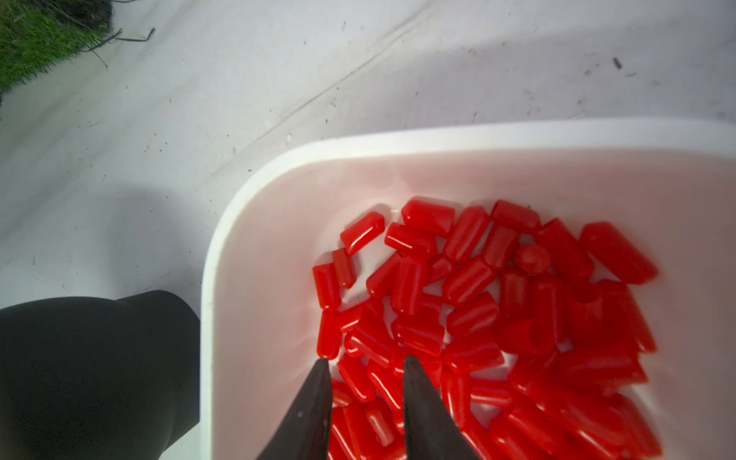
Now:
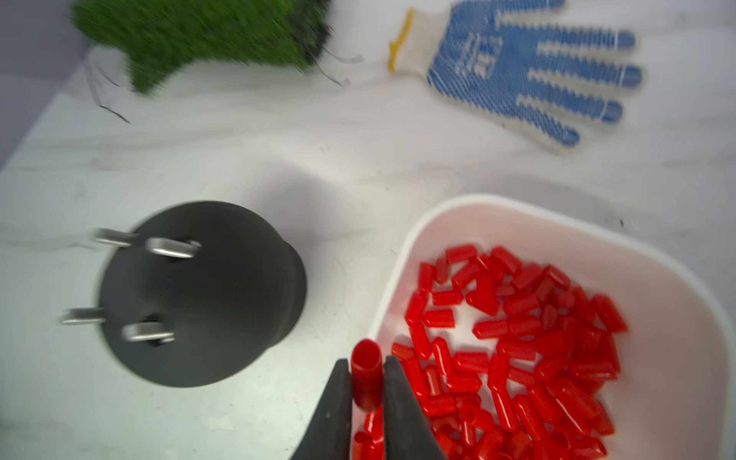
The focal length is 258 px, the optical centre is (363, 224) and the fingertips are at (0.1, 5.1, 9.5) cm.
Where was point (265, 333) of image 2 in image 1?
out of view
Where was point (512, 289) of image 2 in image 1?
[447, 263]
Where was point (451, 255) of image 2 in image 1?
[349, 239]
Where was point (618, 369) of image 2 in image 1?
[651, 345]
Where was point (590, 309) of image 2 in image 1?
[583, 254]
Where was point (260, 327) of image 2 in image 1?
out of view
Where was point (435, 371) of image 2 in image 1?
[380, 410]
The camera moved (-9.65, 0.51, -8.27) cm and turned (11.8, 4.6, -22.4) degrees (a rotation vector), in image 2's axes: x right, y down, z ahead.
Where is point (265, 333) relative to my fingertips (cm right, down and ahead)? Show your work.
In image 1: out of view, so can't triangulate
Estimated depth ≈ 16.9 cm
Right of the camera ≈ -6.4 cm
Down from the camera ≈ 6.6 cm
From the fingertips = (right, down, depth) - fingertips = (-6.4, 6.6, 16.9) - (0.1, 5.1, 9.5) = (-6.5, 1.5, 7.4) cm
Between the fingers? no
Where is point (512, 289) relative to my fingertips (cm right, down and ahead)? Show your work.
In image 1: (447, 263)
Lens distortion: small
Without the rotation = (447, 263) rotated by (-11.8, -4.6, 22.4) degrees = (397, 344)
Shift in x = 397 - 512 = -115 px
Pixels from centre = 397 - 363 = 34 px
Depth = (focal length · move right - pixels from centre · move ahead) / shift = (258 · (-9.65) - 34 · (-8.27)) / (-115) = (-2489.7 - (-281.18)) / (-115) = -2208.52 / (-115) = 19.2 cm
Right of the camera ≈ 11.1 cm
Down from the camera ≈ 4.5 cm
From the fingertips = (right, down, depth) - fingertips = (11.1, 4.5, 19.2) - (0.1, 5.1, 9.5) = (11.0, -0.6, 9.7) cm
Between the fingers? no
